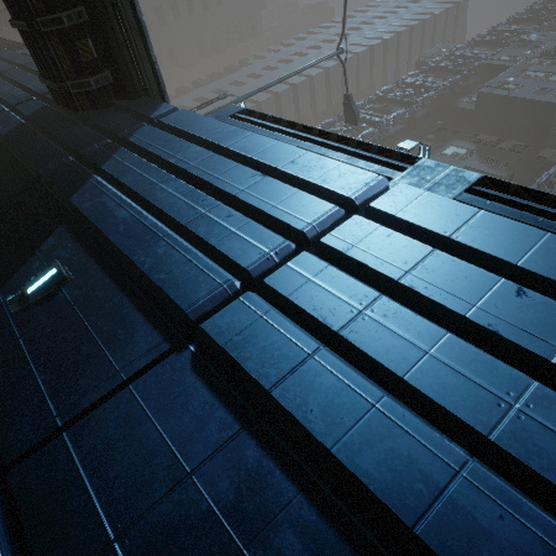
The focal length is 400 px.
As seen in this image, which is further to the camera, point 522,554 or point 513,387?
point 513,387

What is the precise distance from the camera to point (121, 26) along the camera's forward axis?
946 cm

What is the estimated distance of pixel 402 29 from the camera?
60726 millimetres

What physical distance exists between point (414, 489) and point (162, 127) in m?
8.61

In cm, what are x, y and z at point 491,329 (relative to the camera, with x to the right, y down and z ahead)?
(195, 48, 376)

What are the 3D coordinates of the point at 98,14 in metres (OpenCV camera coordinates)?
(-4.15, -6.05, 9.05)

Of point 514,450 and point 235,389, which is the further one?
point 235,389

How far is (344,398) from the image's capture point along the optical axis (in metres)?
3.43

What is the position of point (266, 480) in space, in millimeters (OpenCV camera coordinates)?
(-104, 1676, 3216)

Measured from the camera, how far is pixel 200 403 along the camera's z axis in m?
3.81

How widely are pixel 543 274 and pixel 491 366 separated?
52.1 inches

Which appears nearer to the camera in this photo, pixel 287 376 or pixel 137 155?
pixel 287 376

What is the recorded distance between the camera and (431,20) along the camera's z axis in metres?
63.6

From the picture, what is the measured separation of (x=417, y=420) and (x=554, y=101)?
36.5 m

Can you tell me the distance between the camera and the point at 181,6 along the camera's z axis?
67017 millimetres

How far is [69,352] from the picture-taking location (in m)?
4.52

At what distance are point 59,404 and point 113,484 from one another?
119 cm

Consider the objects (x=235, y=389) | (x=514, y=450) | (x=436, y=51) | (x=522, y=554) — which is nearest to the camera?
(x=522, y=554)

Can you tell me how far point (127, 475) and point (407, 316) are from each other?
9.84 ft

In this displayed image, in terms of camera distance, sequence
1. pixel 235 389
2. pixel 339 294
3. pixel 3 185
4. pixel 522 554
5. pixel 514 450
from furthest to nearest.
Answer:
pixel 3 185, pixel 339 294, pixel 235 389, pixel 514 450, pixel 522 554

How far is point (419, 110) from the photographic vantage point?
118ft

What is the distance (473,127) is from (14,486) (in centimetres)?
4083

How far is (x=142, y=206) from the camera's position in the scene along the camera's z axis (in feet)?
21.7
